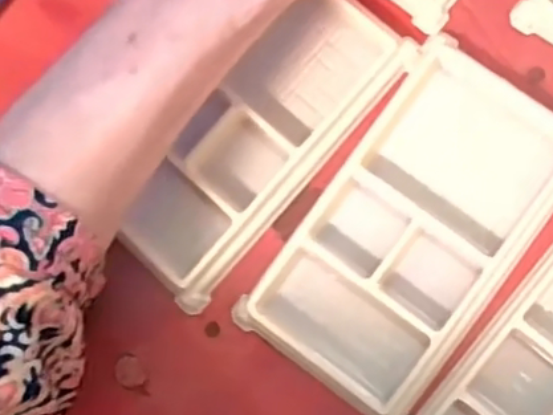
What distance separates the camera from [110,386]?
1.067ft

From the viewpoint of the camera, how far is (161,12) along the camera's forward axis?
24.7cm

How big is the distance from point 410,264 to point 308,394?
0.064 meters

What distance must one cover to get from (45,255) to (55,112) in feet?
0.139

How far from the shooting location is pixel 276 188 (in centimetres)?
30.9

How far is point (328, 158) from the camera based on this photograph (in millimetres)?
309

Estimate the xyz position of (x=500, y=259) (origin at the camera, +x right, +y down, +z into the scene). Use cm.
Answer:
(8.2, 1.9, 27.6)

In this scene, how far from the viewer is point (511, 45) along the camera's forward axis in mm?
298

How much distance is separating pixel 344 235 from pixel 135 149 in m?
0.091

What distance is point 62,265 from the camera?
0.810 feet

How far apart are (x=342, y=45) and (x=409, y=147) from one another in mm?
49

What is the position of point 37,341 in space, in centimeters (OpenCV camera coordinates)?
(-7.1, 4.1, 24.9)

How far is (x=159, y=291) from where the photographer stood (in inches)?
12.77

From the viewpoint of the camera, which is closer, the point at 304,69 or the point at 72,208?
the point at 72,208

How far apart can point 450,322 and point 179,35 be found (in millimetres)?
134

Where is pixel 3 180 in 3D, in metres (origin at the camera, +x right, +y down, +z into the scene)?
(-0.076, -0.007, 0.238)

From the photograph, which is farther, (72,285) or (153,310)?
(153,310)

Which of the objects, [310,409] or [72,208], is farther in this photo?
[310,409]

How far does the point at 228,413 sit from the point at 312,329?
0.046m

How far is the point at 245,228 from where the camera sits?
0.310 meters

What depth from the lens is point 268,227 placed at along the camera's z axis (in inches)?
12.33
